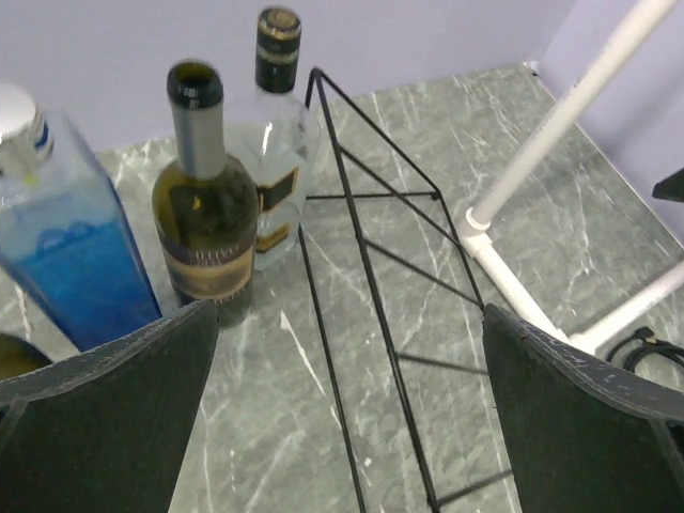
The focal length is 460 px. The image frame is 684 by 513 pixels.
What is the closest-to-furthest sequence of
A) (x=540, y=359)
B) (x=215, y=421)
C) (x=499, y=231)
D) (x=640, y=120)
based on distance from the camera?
1. (x=540, y=359)
2. (x=215, y=421)
3. (x=499, y=231)
4. (x=640, y=120)

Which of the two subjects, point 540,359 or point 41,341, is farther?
point 41,341

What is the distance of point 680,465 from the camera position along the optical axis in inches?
2.11

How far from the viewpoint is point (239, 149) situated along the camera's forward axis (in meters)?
0.364

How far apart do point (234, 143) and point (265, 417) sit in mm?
256

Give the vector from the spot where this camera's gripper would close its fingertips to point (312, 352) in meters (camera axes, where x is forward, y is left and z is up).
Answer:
(0.338, 0.033, -0.082)

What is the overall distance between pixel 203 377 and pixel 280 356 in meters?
0.345

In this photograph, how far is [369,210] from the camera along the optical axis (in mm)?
593

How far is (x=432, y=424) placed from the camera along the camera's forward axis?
47.2cm

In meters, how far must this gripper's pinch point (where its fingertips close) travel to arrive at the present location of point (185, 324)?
0.050

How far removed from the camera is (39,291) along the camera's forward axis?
25.3cm

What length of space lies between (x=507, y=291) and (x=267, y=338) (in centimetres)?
28.7

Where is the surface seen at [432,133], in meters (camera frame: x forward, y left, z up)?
(0.687, -0.136, 0.185)

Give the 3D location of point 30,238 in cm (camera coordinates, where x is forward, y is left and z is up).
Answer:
(22.3, 14.6, 0.8)

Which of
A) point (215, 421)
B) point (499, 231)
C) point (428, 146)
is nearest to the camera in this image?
point (215, 421)

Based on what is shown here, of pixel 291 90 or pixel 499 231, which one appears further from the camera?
pixel 499 231

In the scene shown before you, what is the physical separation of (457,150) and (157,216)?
1.581 feet

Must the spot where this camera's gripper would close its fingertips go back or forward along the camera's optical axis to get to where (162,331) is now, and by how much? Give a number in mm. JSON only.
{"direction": "back", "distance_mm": 34}

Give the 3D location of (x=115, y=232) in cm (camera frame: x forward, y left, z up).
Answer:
(25.6, 12.2, 1.3)

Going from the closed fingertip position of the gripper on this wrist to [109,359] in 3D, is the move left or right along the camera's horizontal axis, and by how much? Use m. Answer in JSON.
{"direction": "left", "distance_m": 0.050}

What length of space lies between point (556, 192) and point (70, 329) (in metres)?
0.639

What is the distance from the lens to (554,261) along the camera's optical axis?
612 millimetres

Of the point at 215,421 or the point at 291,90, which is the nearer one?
the point at 291,90

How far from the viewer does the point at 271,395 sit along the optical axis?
0.458 m

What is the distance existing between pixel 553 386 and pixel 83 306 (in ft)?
0.921

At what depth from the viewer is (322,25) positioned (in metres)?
0.568

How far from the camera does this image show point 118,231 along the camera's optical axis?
0.256 metres
